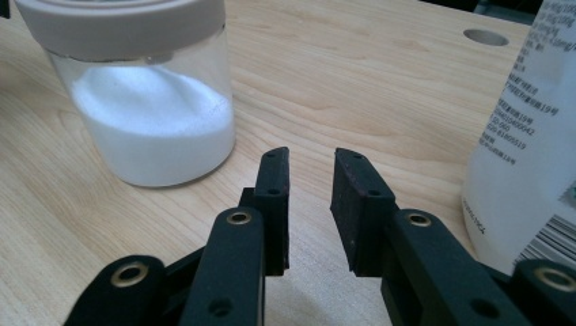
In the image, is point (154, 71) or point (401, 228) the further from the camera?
point (154, 71)

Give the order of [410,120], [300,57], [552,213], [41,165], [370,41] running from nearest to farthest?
[552,213]
[41,165]
[410,120]
[300,57]
[370,41]

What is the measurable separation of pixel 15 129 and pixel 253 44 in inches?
8.06

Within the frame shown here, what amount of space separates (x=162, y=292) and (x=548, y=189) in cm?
12.5

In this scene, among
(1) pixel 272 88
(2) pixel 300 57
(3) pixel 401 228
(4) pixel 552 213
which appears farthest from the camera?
(2) pixel 300 57

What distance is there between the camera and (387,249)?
0.07 meters

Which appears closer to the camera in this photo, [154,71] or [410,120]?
[154,71]

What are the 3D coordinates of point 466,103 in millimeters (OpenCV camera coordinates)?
(147, -48, 240)

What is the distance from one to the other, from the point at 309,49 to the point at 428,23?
0.18 m

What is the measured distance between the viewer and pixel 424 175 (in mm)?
179

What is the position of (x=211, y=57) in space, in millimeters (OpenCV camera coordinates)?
(-35, -48, 134)

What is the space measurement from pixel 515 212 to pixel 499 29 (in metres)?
0.36

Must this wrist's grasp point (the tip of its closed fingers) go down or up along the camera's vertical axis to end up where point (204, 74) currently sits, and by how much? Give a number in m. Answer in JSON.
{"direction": "up", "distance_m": 0.047}

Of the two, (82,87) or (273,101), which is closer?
(82,87)

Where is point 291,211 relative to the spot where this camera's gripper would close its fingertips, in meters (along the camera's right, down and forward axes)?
(-0.007, 0.019, 0.044)

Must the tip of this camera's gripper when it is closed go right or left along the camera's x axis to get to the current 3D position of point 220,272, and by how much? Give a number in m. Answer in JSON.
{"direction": "left", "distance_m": 0.021}

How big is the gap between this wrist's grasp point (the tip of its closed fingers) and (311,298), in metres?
0.05

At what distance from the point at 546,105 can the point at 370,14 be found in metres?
0.33

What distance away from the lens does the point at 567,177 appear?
3.83 inches

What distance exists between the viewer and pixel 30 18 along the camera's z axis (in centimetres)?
10.3

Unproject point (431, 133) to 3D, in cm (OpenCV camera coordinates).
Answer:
(10.2, -2.1, 21.0)

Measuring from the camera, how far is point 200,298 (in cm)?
4.9

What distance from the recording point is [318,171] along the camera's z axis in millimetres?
177

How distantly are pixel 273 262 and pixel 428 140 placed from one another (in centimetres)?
16.6

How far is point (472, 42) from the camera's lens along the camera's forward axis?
1.092 feet

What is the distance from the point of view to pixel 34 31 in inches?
4.25

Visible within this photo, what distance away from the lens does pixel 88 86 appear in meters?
0.12
